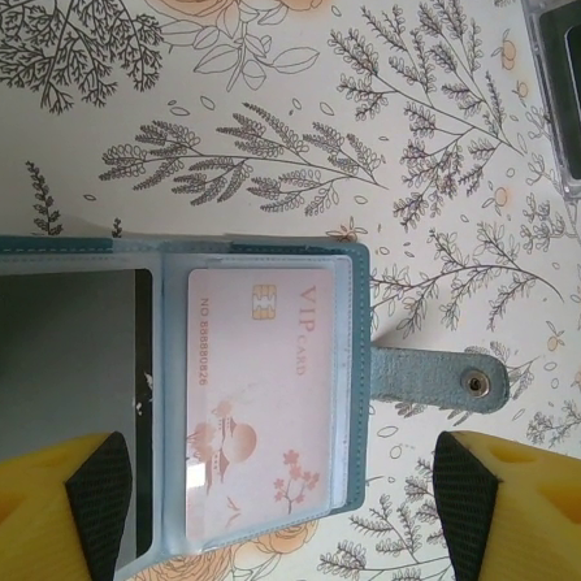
the pink VIP card at (259, 443) real-world length ... 8.5 cm
depth to the pink VIP card at (259, 443) ... 16.7 cm
